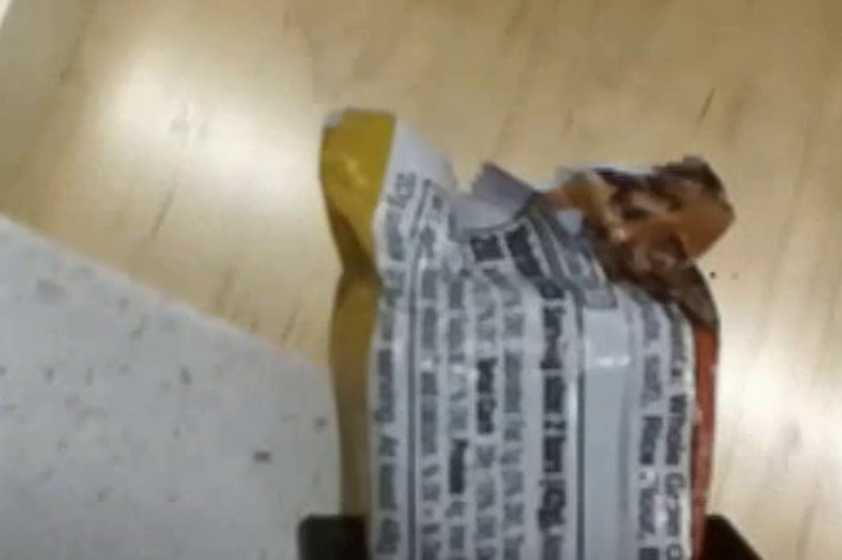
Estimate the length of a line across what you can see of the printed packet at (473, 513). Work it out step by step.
Physical span ≈ 3.8 cm
Endpoints: (347, 504), (699, 530)
Span in the image = sqrt((699 - 347)^2 + (530 - 504)^2) = 353 px
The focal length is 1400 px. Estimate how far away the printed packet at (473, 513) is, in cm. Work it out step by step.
Depth = focal length * physical span / span in the image = 1400 * 3.8 / 353 = 15.1 cm
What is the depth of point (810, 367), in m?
0.385
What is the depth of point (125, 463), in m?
0.224
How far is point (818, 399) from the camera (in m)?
0.386
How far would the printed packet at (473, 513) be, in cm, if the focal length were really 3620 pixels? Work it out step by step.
Depth = focal length * physical span / span in the image = 3620 * 3.8 / 353 = 39.0 cm
